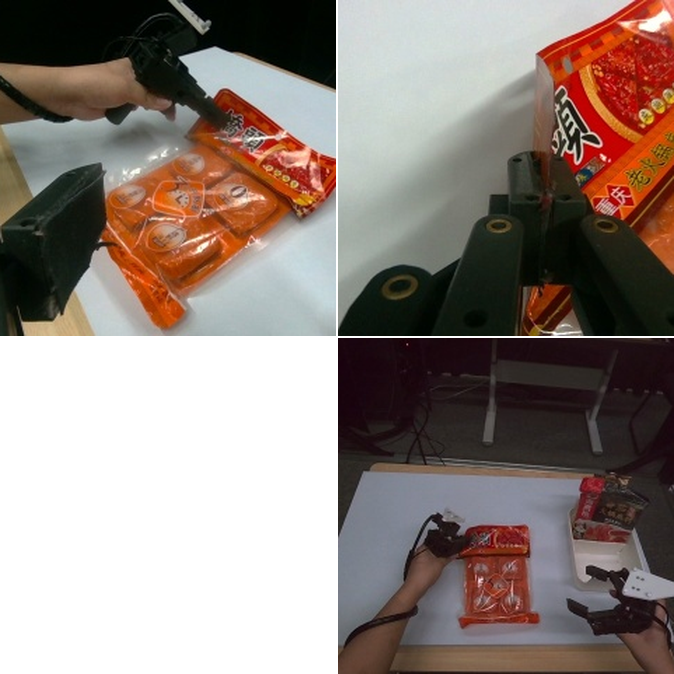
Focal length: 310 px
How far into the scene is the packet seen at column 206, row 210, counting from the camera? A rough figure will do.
298 millimeters

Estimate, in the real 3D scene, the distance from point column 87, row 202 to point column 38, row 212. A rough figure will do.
16 millimeters

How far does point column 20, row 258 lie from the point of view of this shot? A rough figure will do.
67 millimeters

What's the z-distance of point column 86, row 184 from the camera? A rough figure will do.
85 millimeters

